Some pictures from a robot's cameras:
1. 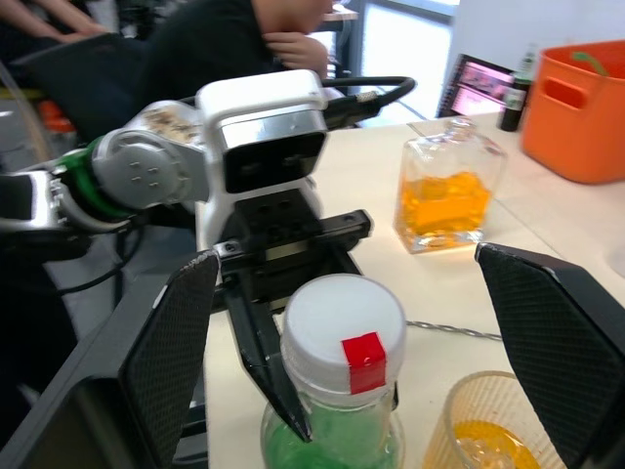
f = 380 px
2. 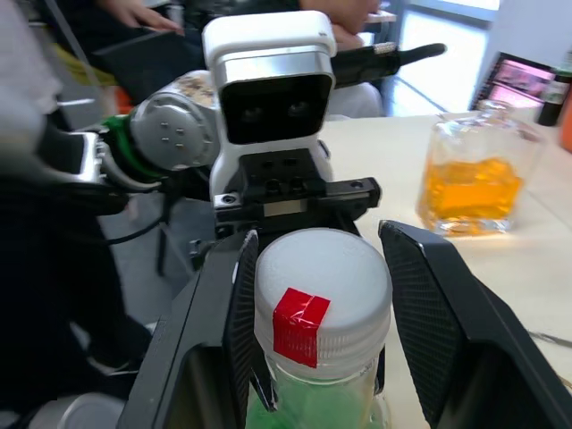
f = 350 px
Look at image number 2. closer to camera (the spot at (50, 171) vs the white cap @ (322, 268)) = white cap @ (322, 268)
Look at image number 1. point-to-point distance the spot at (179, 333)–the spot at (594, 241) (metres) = 0.52
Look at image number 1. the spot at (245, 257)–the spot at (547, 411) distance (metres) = 0.12
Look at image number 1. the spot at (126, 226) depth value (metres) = 0.31
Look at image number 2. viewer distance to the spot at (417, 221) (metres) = 0.41
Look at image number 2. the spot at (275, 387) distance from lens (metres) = 0.10
